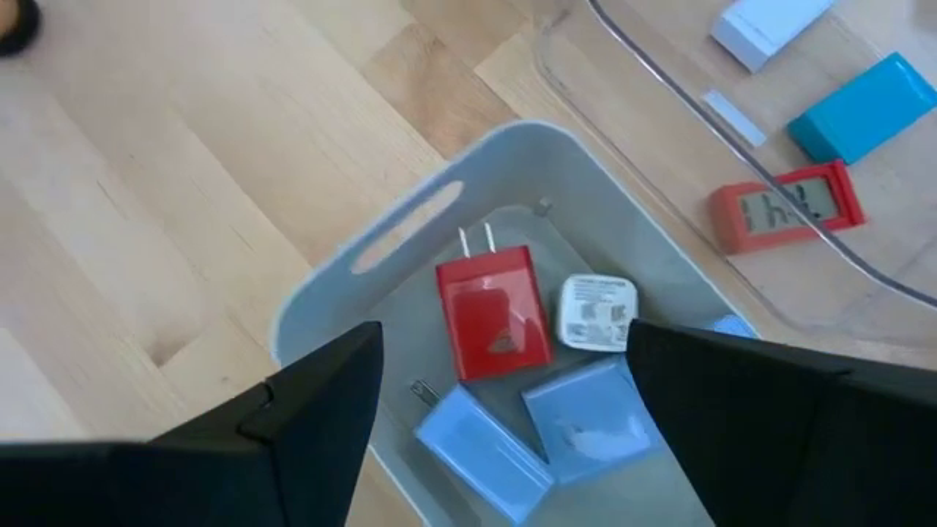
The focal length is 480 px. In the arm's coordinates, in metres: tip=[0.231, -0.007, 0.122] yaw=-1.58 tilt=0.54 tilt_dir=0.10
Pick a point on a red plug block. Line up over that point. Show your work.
Red plug block: at (491, 315)
Going straight down, the gripper lands at: (504, 346)
Error right in the picture ≈ -0.006 m
Error up in the picture ≈ 0.014 m
Picture right, in the arm's axes = (cos(yaw), sin(yaw)) = (cos(-1.58), sin(-1.58)) = (-0.009, -1.000)
Picture up, in the arm's axes = (-sin(yaw), cos(yaw)) = (1.000, -0.009)
Move = error right × picture right + error up × picture up = -0.006 × (-0.009, -1.000) + 0.014 × (1.000, -0.009) = (0.014, 0.006) m
Goal = tip + move = (0.231, -0.007) + (0.014, 0.006) = (0.245, -0.001) m
Distance to move = √(0.014² + 0.006²) = 0.015 m
Lined up to begin with (within 0.02 m)? 0.015 < 0.02, so yes
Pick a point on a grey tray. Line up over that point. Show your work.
Grey tray: at (352, 278)
Going straight down, the gripper lands at: (504, 346)
Error right in the picture ≈ -0.062 m
Error up in the picture ≈ 0.026 m
Picture right, in the arm's axes = (cos(yaw), sin(yaw)) = (cos(-1.58), sin(-1.58)) = (-0.009, -1.000)
Picture up, in the arm's axes = (-sin(yaw), cos(yaw)) = (1.000, -0.009)
Move = error right × picture right + error up × picture up = -0.062 × (-0.009, -1.000) + 0.026 × (1.000, -0.009) = (0.027, 0.062) m
Goal = tip + move = (0.231, -0.007) + (0.027, 0.062) = (0.258, 0.055) m
Distance to move = √(0.027² + 0.062²) = 0.068 m
Lined up to begin with (within 0.02 m)? 0.068 ≥ 0.02, so no
